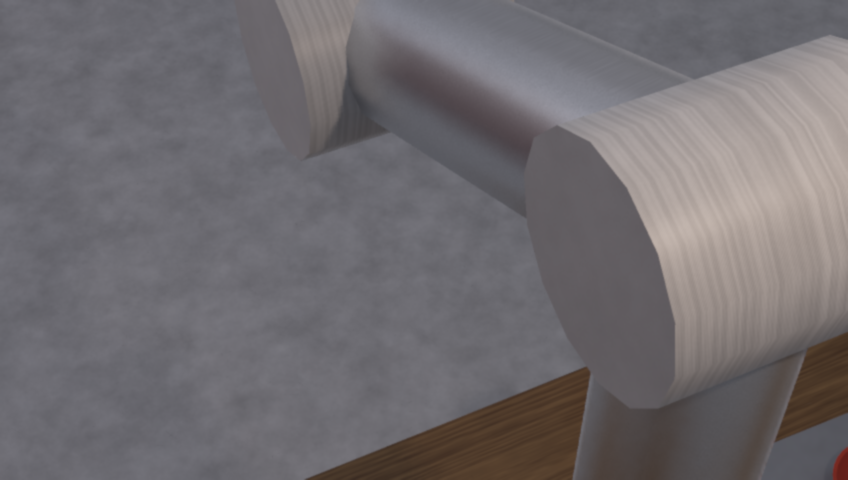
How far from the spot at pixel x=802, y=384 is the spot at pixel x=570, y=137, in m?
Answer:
About 0.80 meters, straight-line.
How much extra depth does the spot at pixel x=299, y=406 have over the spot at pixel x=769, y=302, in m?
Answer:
That's about 1.54 meters.
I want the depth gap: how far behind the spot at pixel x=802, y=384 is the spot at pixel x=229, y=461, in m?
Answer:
The spot at pixel x=229, y=461 is farther by 0.73 meters.
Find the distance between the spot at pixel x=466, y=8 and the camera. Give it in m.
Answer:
Its depth is about 0.64 meters.
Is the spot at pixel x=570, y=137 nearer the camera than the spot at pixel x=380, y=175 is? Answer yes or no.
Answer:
yes
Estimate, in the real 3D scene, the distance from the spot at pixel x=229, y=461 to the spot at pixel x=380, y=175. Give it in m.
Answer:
I'd say 0.59 meters.
